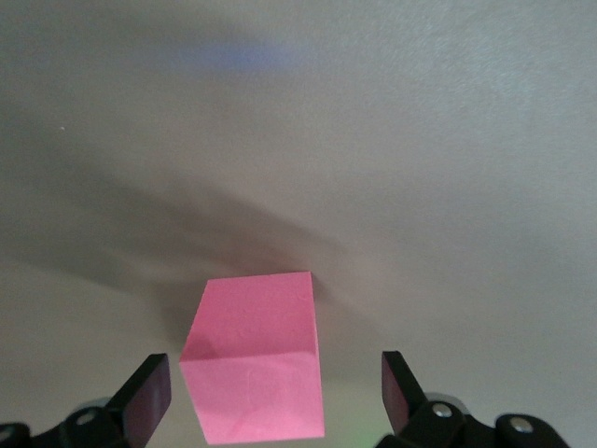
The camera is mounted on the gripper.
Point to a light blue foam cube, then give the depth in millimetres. This photo doesn't show any light blue foam cube.
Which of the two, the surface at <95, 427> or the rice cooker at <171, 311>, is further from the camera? I can't see the rice cooker here.
